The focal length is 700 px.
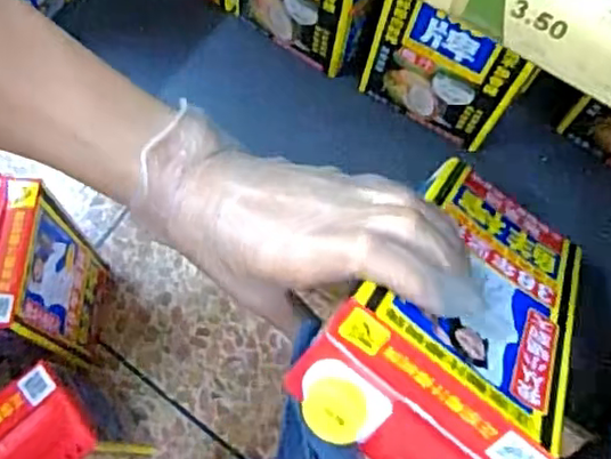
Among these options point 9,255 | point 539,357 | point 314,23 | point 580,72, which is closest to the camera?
point 580,72

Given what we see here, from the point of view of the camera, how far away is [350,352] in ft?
0.95

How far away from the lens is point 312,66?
0.50 metres

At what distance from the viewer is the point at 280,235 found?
309 millimetres

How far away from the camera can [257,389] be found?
1.886 ft

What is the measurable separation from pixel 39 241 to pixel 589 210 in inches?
14.54

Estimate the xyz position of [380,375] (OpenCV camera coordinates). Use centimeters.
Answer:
(2.9, 5.7, 28.8)

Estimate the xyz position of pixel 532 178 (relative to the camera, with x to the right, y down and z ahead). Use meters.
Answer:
(0.157, -0.037, 0.506)

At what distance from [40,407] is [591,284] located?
361mm

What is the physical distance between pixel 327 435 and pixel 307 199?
10.0 centimetres

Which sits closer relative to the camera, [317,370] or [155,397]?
[317,370]

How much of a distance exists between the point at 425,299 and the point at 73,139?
170 millimetres

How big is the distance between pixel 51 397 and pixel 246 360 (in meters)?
0.22

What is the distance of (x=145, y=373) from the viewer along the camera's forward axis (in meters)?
0.57

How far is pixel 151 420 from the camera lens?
565mm

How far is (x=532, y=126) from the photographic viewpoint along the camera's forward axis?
0.51 m

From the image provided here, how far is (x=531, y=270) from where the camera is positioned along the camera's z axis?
1.259ft

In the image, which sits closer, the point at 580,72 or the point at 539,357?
the point at 580,72

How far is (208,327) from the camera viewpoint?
589mm

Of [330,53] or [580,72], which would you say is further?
[330,53]

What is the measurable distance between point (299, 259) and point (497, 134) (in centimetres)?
25.8

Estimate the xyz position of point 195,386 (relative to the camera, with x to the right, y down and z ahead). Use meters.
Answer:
(-0.090, 0.126, 0.574)

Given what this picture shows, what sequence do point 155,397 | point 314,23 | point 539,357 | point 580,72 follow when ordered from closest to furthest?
point 580,72, point 539,357, point 314,23, point 155,397
